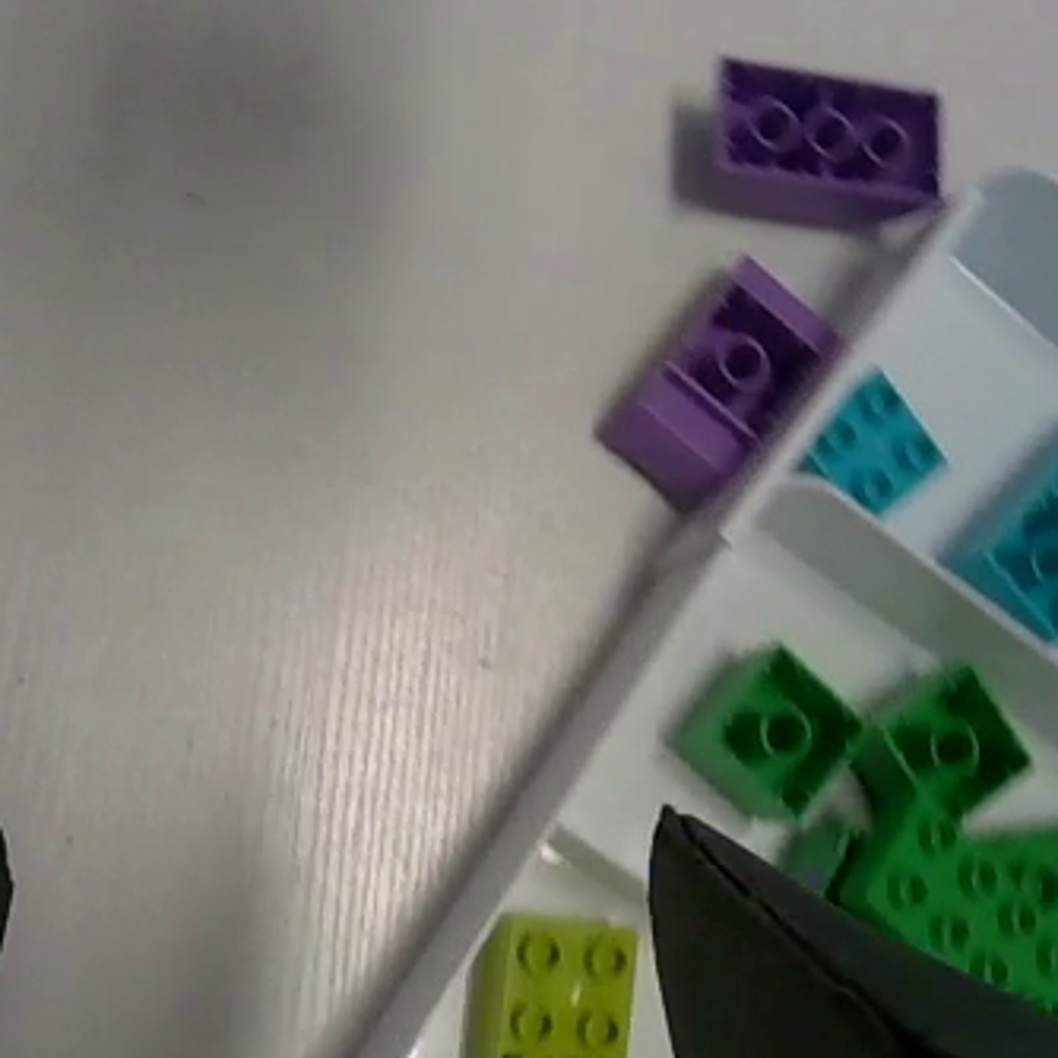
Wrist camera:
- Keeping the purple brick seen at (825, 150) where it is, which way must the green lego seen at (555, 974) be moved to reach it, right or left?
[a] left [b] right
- [b] right
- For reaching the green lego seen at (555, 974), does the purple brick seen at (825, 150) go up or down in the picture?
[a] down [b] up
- [a] down
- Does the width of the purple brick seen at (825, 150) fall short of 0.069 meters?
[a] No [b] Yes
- [b] Yes
